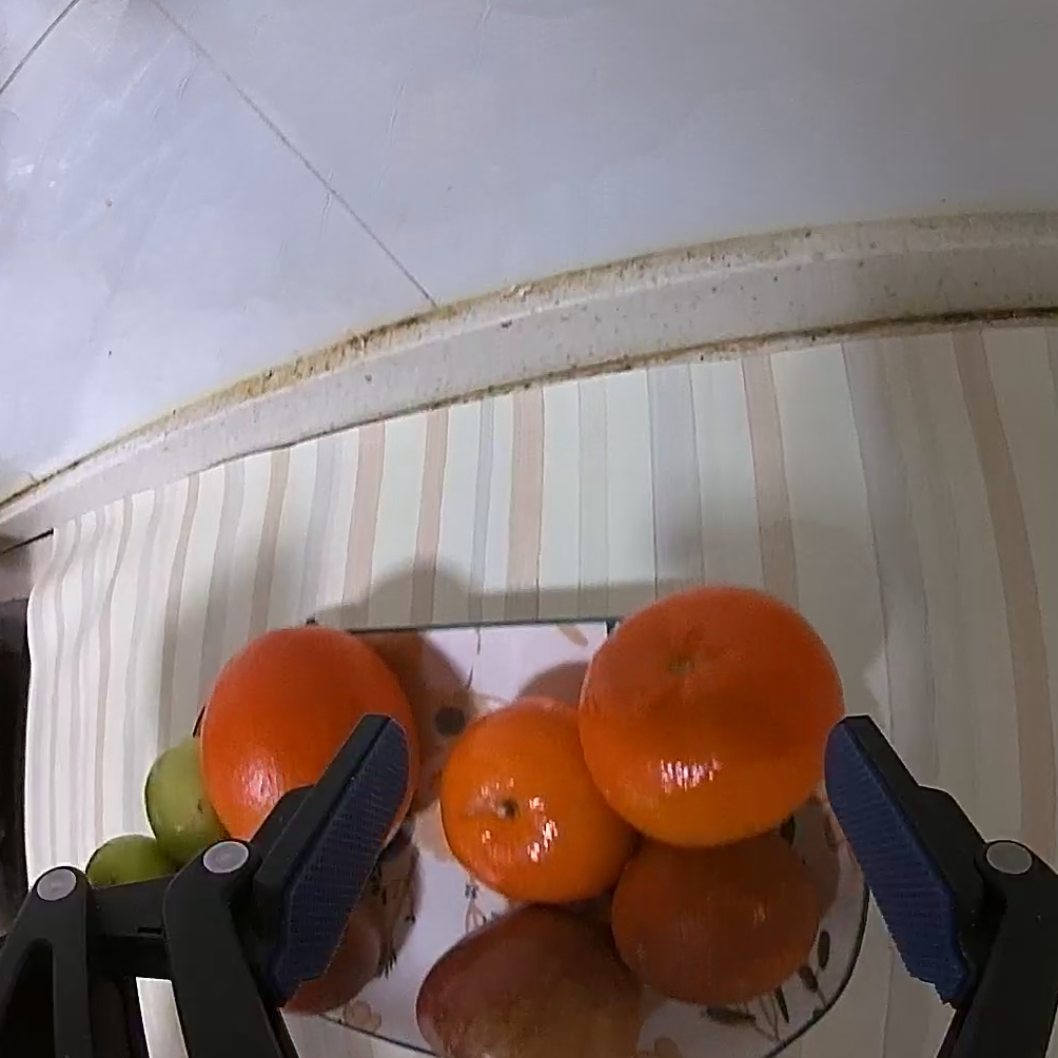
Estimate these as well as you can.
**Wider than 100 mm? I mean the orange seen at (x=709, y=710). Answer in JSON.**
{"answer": false}

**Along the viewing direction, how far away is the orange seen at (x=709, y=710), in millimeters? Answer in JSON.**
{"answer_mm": 134}

